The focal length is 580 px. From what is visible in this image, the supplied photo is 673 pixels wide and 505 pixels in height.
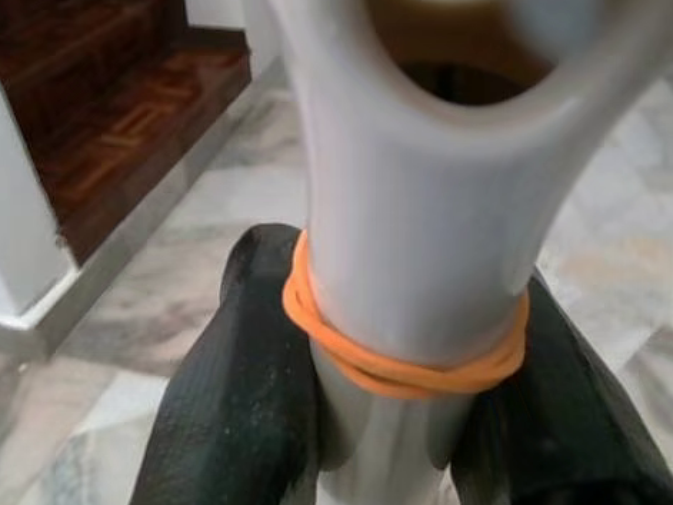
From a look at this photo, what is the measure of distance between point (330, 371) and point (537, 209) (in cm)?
3.0

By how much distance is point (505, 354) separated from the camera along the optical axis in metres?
0.067

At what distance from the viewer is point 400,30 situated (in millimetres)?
71

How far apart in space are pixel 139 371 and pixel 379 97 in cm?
107.5

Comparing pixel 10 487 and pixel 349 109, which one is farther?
pixel 10 487

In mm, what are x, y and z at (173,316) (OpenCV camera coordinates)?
(-316, 123, 1144)

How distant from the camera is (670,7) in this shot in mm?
52

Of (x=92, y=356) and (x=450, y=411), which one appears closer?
(x=450, y=411)

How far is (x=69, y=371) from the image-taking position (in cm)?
105.7

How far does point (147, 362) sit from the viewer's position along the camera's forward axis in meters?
1.061

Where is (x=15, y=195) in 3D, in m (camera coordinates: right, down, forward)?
(-0.521, -0.093, 0.940)

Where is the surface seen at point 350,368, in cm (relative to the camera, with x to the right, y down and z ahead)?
(0.1, 1.2, 6.2)

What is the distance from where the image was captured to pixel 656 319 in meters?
1.085

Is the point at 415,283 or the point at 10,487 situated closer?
the point at 415,283

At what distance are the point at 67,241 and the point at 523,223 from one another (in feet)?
3.721

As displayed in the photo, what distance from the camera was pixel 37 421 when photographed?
98.2cm

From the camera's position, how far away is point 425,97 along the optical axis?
0.195ft

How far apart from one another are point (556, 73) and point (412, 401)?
3.8 centimetres

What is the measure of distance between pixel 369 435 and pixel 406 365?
12 mm

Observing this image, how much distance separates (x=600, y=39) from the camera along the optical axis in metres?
0.057
